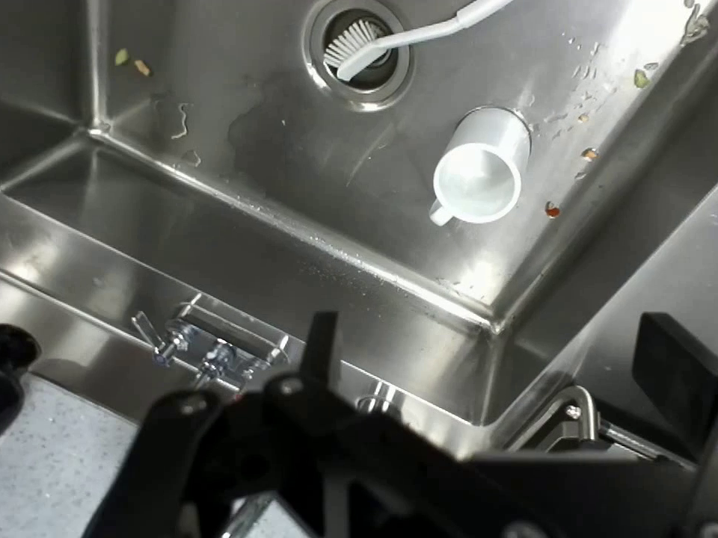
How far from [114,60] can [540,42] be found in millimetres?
506

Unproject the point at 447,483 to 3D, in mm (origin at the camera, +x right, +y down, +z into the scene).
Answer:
(13, 31, 80)

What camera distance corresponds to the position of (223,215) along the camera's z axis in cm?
74.1

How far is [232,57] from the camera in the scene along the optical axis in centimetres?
64.2

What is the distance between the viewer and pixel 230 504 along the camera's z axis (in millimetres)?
114

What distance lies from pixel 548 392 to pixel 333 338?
47.4cm

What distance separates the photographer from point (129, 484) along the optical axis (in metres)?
0.09

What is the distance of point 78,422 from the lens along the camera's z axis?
64.9cm

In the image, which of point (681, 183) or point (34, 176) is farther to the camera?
point (34, 176)

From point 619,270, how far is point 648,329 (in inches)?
14.17

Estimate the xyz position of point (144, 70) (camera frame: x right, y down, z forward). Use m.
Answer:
(-0.263, -0.245, 0.689)

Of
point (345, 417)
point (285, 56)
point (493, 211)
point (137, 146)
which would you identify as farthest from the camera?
point (137, 146)

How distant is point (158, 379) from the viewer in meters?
0.70

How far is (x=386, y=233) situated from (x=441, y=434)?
26.3cm

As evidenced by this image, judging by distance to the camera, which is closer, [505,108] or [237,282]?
[505,108]

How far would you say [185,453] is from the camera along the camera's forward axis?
0.10m

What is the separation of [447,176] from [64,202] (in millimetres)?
465

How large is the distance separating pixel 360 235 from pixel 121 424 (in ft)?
1.22

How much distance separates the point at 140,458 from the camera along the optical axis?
0.09 metres

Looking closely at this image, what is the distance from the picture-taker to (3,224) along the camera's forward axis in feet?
2.28

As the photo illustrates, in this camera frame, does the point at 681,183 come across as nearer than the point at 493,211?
Yes

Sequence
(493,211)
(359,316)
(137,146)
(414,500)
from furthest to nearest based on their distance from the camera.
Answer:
(137,146)
(359,316)
(493,211)
(414,500)

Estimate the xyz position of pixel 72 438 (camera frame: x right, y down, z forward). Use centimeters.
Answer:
(-32.3, 19.2, 63.6)
